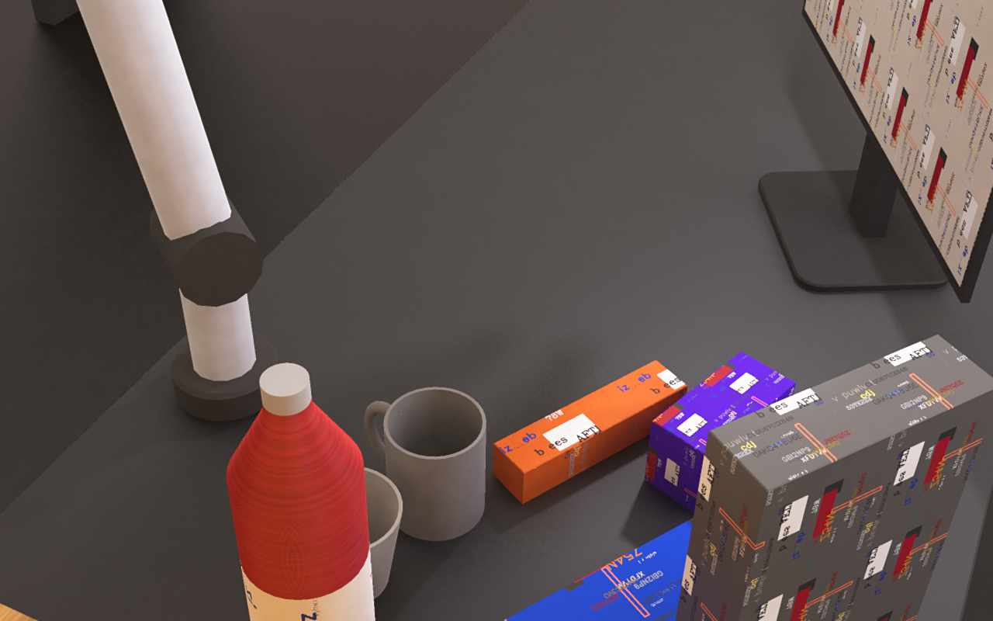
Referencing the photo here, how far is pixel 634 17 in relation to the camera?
1.827 metres

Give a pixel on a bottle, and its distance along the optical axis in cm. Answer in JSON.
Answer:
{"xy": [300, 509], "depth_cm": 78.0}

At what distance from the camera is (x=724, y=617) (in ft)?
2.698

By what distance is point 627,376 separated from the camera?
1.173 metres

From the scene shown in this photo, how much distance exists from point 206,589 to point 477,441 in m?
0.251

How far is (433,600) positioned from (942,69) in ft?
2.162

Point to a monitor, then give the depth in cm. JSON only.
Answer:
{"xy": [911, 138], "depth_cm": 122.8}

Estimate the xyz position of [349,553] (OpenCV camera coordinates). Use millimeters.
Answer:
(-96, 158, 825)

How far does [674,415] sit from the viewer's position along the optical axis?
42.74 inches

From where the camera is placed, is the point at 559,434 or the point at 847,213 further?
the point at 847,213

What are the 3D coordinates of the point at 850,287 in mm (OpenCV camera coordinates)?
(375, -24, 1337)

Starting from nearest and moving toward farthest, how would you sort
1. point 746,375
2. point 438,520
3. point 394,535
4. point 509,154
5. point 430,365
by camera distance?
1. point 394,535
2. point 438,520
3. point 746,375
4. point 430,365
5. point 509,154

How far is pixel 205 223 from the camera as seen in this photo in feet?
3.461

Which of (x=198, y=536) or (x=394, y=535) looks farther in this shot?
(x=198, y=536)

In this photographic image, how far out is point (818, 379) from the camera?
48.60 inches

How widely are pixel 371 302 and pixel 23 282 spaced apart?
1.493m

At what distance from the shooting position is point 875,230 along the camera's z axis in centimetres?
139.5

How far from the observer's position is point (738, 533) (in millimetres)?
773

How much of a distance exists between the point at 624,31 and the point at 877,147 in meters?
0.567
